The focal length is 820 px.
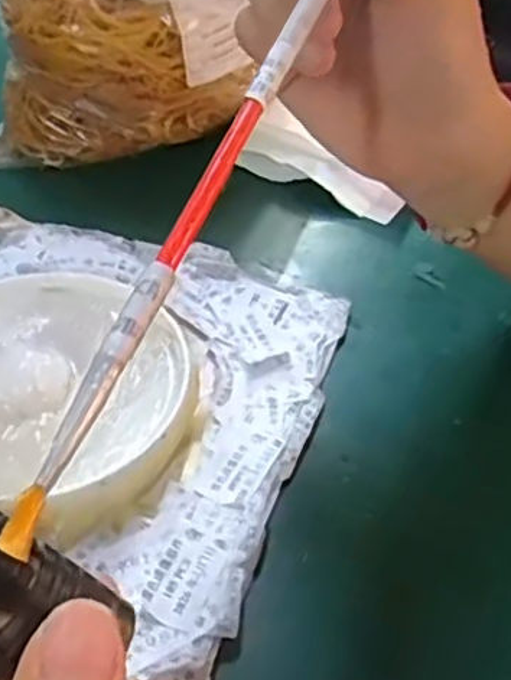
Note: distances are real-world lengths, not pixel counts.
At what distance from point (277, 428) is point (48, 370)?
0.310 feet

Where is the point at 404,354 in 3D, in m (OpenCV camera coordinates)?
(0.067, 0.006, 0.369)

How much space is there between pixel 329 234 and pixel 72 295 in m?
0.140

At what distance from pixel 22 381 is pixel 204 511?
0.087m

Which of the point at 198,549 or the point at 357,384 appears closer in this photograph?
the point at 198,549

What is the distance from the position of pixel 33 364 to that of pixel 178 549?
94 millimetres

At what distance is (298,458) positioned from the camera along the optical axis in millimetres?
321

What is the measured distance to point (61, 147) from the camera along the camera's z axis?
457 millimetres

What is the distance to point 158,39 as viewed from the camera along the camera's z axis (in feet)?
1.368

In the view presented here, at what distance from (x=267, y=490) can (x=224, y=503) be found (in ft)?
0.056

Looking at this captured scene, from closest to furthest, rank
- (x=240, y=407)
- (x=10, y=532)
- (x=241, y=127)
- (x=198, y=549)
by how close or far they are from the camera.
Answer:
(x=10, y=532), (x=241, y=127), (x=198, y=549), (x=240, y=407)

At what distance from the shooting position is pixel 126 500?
29.7 centimetres

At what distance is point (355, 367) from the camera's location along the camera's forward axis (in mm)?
360

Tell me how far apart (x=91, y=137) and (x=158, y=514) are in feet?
0.791

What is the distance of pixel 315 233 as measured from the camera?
0.426 m

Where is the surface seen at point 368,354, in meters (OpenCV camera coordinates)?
(0.050, 0.006, 0.367)

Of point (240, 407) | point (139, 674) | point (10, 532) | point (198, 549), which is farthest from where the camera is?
point (240, 407)

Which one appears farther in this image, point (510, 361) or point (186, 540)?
point (510, 361)

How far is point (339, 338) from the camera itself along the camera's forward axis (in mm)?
368

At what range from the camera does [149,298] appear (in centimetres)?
16.8

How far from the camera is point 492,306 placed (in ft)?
1.281

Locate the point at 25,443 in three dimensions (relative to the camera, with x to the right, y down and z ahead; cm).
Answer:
(-8.7, 3.9, 30.9)

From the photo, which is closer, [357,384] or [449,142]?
[449,142]
